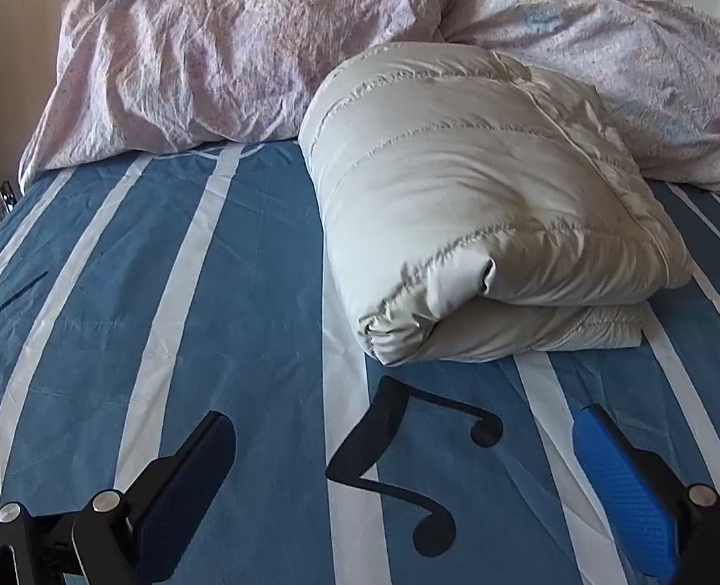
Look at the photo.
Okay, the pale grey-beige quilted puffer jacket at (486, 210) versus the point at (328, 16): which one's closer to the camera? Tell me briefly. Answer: The pale grey-beige quilted puffer jacket at (486, 210), by the look of it.
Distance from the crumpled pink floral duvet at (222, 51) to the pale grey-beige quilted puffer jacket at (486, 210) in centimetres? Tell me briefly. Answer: They're about 40.6 centimeters apart.
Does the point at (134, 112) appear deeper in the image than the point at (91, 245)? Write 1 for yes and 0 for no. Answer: 1
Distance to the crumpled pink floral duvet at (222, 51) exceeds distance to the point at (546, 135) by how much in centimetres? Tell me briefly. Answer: 15.1 centimeters behind.
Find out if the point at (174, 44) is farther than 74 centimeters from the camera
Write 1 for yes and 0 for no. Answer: 0
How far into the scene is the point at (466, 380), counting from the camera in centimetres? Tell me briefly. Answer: About 25.7 centimeters.
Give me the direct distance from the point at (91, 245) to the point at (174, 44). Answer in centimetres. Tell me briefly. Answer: My estimate is 26.7 centimeters.
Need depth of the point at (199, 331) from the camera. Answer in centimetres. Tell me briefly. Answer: Around 28.0 centimeters.
